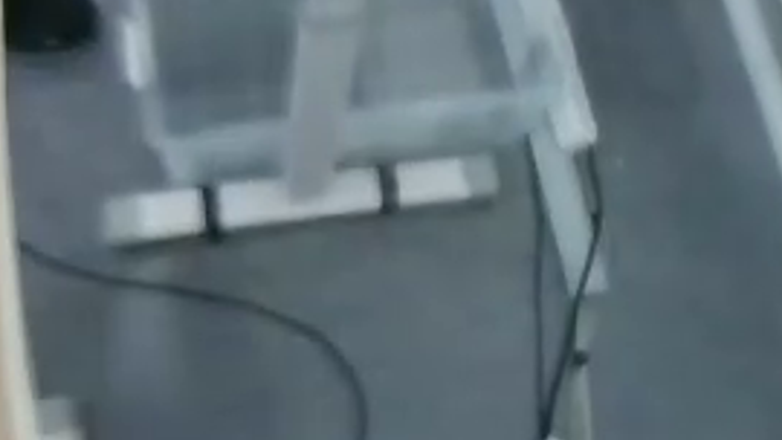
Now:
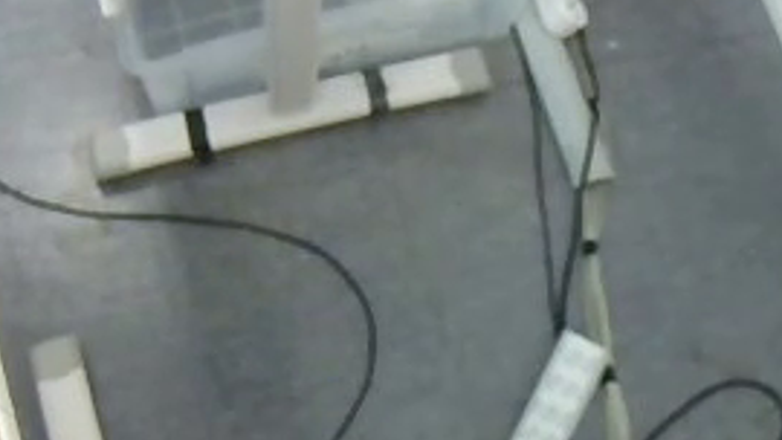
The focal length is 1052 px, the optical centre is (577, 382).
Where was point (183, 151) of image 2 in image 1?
[197, 226]
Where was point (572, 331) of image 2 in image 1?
[555, 437]
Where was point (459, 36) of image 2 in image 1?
[473, 142]
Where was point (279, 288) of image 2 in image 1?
[278, 370]
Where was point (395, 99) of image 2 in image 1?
[405, 197]
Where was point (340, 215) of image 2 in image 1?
[343, 305]
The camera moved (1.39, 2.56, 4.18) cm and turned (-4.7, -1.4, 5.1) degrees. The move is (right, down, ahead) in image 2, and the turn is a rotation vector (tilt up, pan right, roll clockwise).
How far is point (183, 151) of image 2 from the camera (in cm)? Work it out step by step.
Same point in image 1: (197, 226)
Lens distortion: too large to triangulate
Depth ≈ 116.4 cm
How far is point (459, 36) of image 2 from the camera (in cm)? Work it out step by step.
Same point in image 1: (473, 142)
Lens distortion: too large to triangulate
Depth ≈ 126.5 cm
